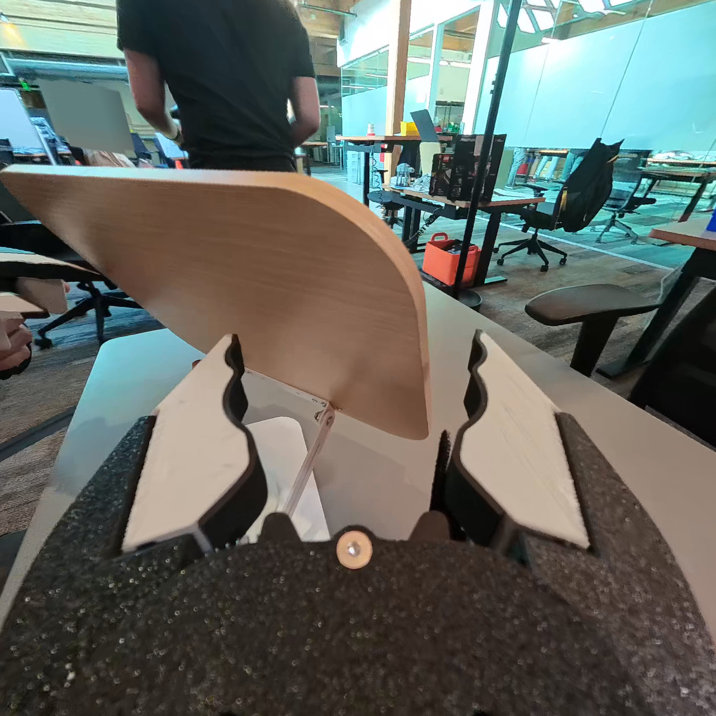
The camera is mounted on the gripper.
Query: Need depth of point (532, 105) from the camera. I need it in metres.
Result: It's 3.56 m away.
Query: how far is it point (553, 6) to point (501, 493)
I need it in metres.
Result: Around 5.26 m.
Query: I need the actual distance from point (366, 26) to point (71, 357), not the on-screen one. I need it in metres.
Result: That's roughly 6.41 m.
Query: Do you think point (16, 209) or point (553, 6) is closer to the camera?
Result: Point (16, 209), by the look of it.
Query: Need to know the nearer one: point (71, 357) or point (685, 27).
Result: Closer: point (71, 357)
